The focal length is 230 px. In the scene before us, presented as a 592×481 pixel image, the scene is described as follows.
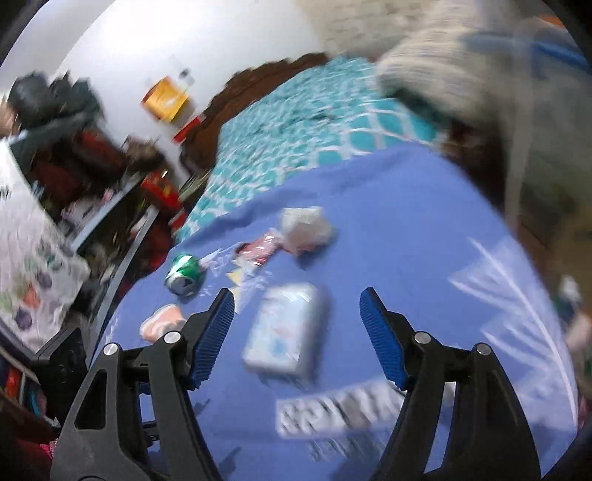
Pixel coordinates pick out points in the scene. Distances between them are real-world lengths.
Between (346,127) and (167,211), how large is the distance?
185.4 cm

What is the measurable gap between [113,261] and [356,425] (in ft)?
5.346

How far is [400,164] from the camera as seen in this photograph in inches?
13.55

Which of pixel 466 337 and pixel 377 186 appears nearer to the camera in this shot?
pixel 466 337

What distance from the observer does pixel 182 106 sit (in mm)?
1743

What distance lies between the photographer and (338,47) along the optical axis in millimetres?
1525

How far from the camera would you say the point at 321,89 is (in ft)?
4.605

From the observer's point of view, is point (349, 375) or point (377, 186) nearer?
point (349, 375)

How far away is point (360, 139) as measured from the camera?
19.62 inches

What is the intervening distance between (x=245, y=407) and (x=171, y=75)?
2482 millimetres

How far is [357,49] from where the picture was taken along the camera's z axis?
130.2cm

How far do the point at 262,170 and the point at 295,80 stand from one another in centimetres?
140.4

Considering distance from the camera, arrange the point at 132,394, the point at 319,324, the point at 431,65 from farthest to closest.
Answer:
the point at 431,65 → the point at 319,324 → the point at 132,394

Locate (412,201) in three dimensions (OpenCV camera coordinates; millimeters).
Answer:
(158, -50, 280)

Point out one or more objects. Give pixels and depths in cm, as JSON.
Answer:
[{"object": "tissue pack", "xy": [287, 333], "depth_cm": 19.8}]

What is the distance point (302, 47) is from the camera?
1.637 m

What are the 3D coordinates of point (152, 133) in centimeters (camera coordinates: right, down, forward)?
(-144.6, -105.6, 179.5)

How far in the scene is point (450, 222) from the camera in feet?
0.728
